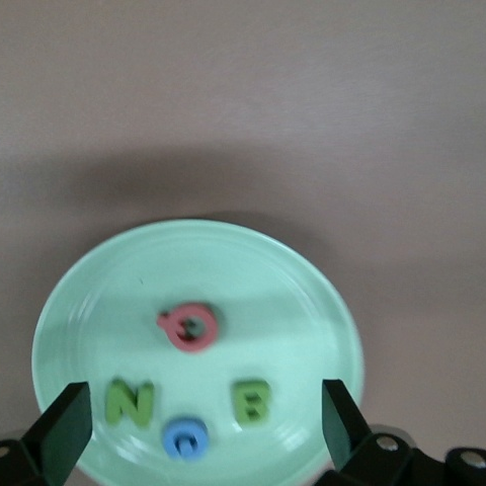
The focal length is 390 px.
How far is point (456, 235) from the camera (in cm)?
23.7
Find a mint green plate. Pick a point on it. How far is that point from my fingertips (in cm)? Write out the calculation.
Where the fingertips would meet: pixel (206, 387), depth ≈ 16.4 cm
Mint green plate: pixel (287, 329), depth ≈ 24.7 cm
Ahead = object depth - fingertip depth = 24.7 - 16.4 = 8.3 cm
Right of the fingertips ≈ 4.5 cm
Down from the fingertips ≈ -0.6 cm
Total distance = √(ahead² + right² + down²) = √(8.3² + 4.5² + (-0.6)²) = 9.5 cm
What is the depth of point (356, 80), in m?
0.215
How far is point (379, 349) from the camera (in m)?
0.256
